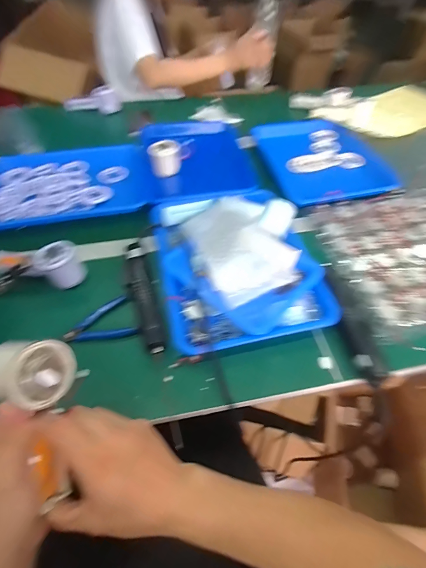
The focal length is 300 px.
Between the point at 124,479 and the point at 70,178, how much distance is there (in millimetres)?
643

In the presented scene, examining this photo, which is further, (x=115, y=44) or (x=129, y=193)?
(x=115, y=44)

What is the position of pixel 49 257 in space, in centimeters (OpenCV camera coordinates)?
(-26.0, -4.2, 47.6)

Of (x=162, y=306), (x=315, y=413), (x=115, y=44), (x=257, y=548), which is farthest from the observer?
(x=115, y=44)

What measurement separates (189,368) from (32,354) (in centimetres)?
22.1

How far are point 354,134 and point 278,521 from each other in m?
0.88

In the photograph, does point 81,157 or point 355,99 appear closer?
point 81,157

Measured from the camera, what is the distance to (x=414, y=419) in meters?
0.92

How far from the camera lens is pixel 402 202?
60.9cm

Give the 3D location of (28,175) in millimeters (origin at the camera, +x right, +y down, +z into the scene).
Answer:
(-428, -252, 696)

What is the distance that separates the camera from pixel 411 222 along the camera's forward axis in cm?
58.5

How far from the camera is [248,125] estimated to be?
84.3 cm

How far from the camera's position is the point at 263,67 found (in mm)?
898

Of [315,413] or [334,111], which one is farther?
[334,111]

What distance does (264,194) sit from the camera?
0.63 meters

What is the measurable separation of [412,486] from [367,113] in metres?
1.07

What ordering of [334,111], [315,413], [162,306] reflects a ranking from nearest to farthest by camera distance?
[162,306]
[315,413]
[334,111]

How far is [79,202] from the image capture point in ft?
2.09

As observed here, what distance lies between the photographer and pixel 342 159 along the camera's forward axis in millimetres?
730

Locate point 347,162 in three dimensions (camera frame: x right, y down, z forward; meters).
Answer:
(0.324, -0.292, 0.721)

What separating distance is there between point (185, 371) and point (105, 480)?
18.5 centimetres

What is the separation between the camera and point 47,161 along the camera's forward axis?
73.6 cm

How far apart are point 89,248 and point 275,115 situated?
2.284 feet
